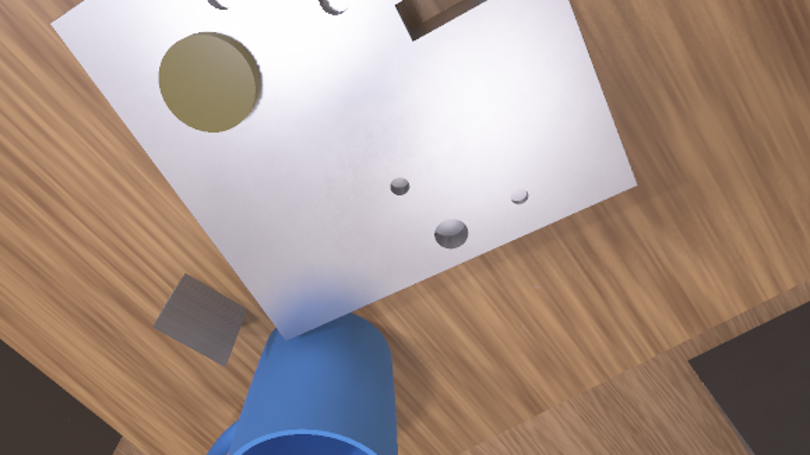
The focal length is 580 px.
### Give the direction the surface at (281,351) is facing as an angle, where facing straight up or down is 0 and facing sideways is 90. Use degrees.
88

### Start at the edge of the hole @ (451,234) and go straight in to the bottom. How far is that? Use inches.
0.5

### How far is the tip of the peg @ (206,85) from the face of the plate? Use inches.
0.4

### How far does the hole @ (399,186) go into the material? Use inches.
0.4

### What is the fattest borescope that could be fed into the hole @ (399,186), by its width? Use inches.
0.4

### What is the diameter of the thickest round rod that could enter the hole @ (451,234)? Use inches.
0.6

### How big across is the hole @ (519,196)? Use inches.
0.3

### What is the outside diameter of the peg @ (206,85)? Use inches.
1.6

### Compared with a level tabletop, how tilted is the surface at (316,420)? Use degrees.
90

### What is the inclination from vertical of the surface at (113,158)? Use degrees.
90

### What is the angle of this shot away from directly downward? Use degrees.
26

